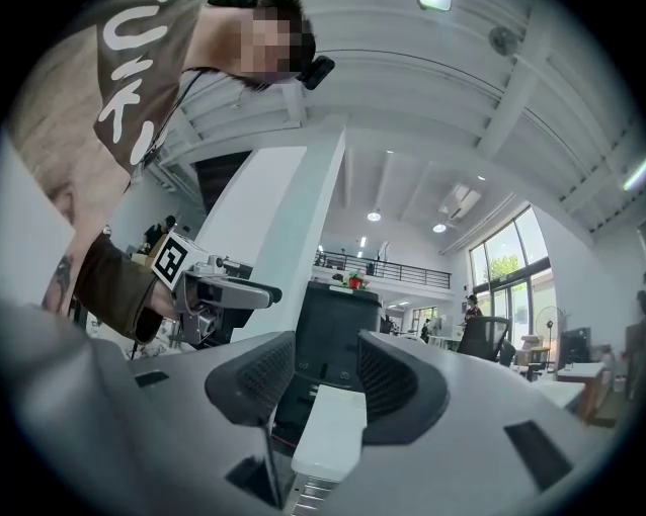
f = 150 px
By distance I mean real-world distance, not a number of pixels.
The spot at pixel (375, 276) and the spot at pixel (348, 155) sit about 16.8 feet from each other.
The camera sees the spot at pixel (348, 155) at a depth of 15.9 feet.
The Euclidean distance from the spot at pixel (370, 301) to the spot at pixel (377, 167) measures 19.0 feet.
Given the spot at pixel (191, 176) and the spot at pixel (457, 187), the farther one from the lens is the spot at pixel (457, 187).
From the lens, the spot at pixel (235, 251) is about 3.5 feet away.
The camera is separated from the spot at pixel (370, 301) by 2.7 feet.
